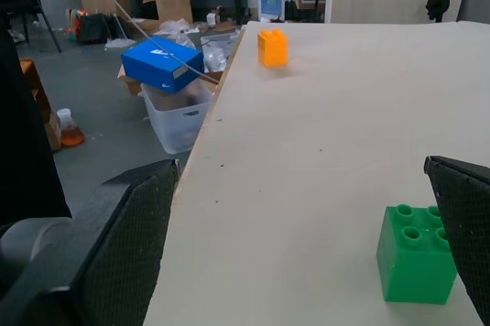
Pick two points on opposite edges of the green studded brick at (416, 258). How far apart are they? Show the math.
True span ≈ 4.7 cm
Opposite edges: (414, 301), (419, 208)
Span in pixels = √((419 - 414)² + (301 - 208)²) = 93 px
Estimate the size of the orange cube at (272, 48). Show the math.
True span ≈ 4.6 cm
Opposite edges: (272, 30), (273, 66)
Span in pixels = √((273 - 272)² + (66 - 30)²) = 36 px
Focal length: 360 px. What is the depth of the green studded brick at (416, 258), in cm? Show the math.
Depth = focal length · true span / span in pixels = 360 · 4.7 / 93 = 18.2 cm
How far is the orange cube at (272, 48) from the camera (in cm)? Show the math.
Depth = focal length · true span / span in pixels = 360 · 4.6 / 36 = 46.0 cm
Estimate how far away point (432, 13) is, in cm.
113.4
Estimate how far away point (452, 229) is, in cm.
9.0
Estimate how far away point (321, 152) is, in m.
0.301
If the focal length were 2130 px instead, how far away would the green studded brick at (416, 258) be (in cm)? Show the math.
Depth = focal length · true span / span in pixels = 2130 · 4.7 / 93 = 107.6 cm
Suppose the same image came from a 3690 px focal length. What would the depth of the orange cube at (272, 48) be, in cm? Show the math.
Depth = focal length · true span / span in pixels = 3690 · 4.6 / 36 = 471.5 cm
